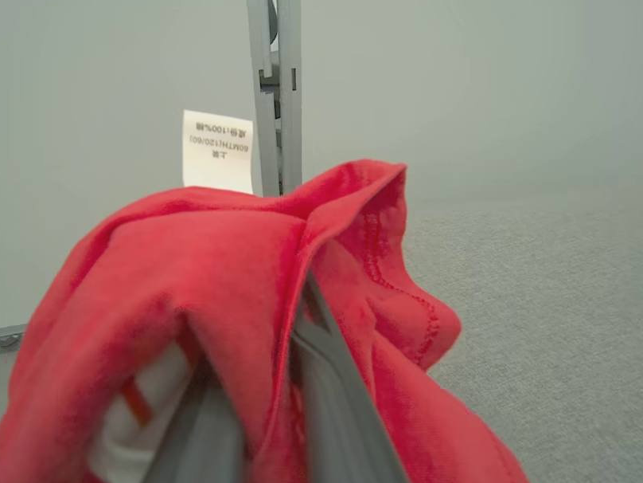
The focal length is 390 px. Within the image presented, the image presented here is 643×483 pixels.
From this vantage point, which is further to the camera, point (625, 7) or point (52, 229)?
point (625, 7)

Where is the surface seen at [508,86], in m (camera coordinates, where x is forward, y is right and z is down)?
(0.749, 0.335, -0.279)

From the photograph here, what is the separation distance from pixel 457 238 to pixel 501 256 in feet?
0.149

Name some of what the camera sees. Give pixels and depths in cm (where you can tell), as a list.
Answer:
- seat (612, 289): 32.8 cm
- clothing (198, 274)

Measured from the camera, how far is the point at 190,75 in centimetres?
57.1

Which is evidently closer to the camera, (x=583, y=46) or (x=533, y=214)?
(x=533, y=214)

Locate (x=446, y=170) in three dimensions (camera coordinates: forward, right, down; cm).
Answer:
(79.6, 24.0, -13.6)

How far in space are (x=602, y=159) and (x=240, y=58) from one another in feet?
2.599

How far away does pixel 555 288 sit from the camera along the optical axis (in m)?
0.332

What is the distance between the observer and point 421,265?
0.373 m

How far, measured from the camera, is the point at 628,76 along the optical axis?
2.690 ft

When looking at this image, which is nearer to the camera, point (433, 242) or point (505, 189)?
point (433, 242)

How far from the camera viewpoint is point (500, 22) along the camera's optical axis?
68.6 centimetres

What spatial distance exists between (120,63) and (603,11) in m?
0.824

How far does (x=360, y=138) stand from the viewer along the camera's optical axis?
2.324ft

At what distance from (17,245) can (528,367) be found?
72.4 centimetres

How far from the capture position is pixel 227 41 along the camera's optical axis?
1.867ft

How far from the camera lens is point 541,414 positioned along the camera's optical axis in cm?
23.2
